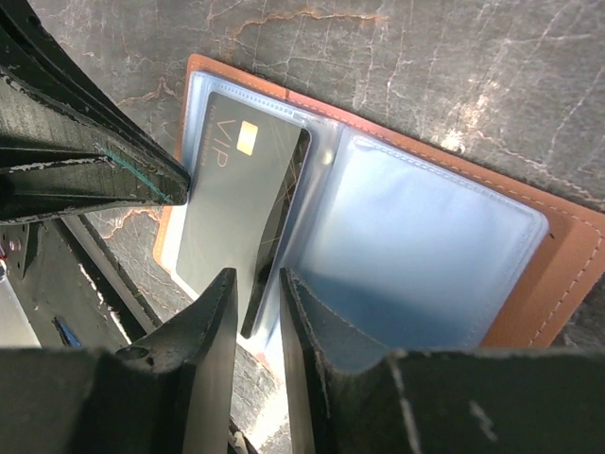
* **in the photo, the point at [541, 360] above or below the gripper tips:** below
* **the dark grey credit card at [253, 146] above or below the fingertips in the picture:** above
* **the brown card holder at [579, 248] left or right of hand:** right
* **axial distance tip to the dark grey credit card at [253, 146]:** 38 millimeters
